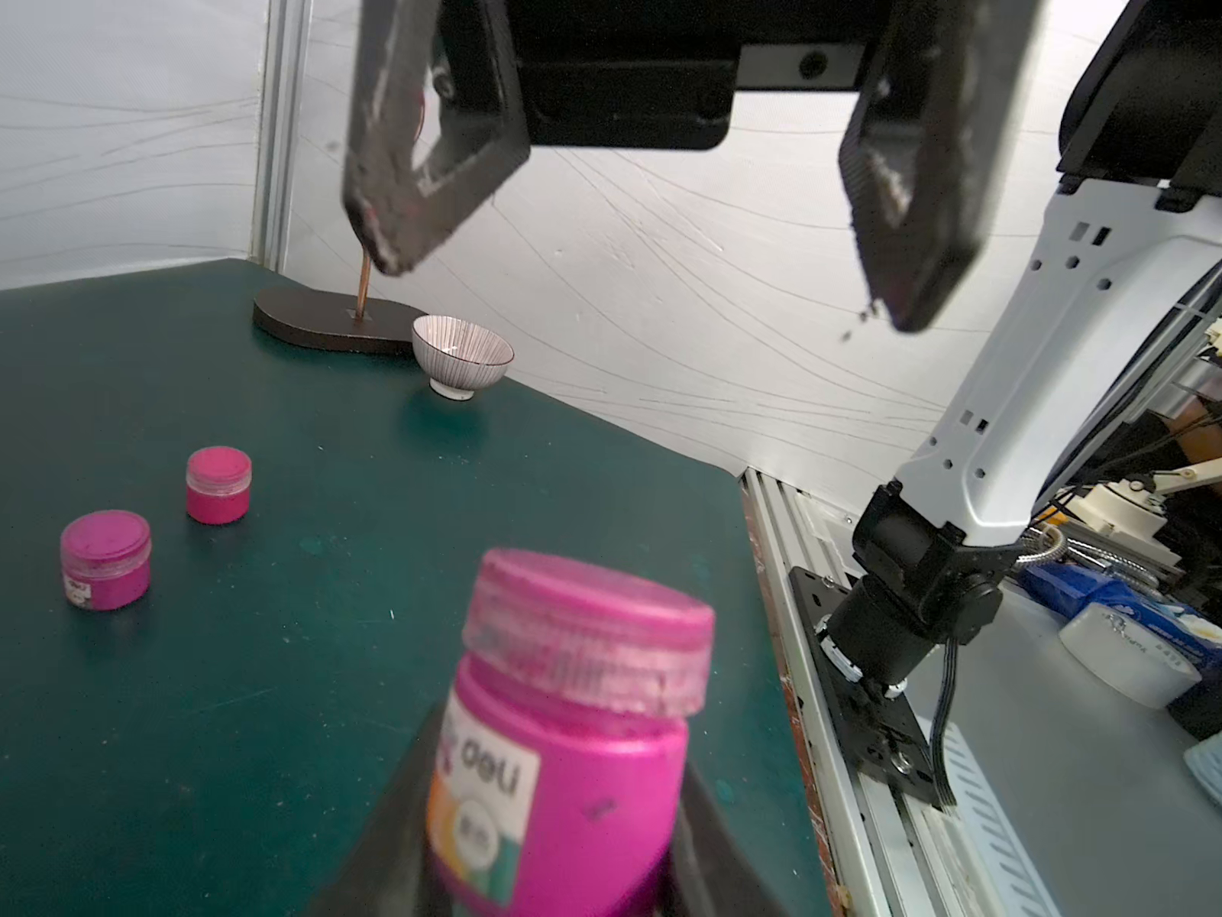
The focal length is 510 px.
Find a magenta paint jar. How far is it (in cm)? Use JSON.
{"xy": [577, 695], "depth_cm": 6.0}
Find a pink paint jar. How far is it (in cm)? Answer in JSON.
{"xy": [108, 539], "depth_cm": 24.4}
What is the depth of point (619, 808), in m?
0.061
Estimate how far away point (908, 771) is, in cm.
33.5
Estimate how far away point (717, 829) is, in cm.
7.1
